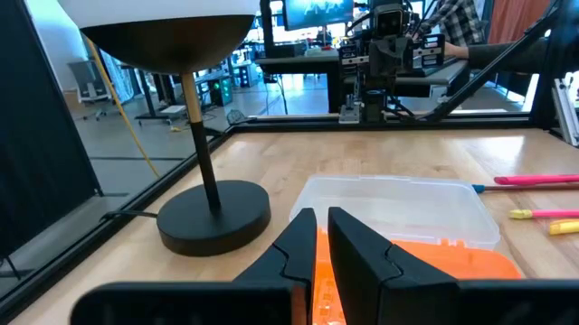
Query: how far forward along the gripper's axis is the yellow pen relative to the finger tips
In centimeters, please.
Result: 19.1 cm
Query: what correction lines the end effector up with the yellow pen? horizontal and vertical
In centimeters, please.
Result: right: 29.8 cm; down: 12.2 cm
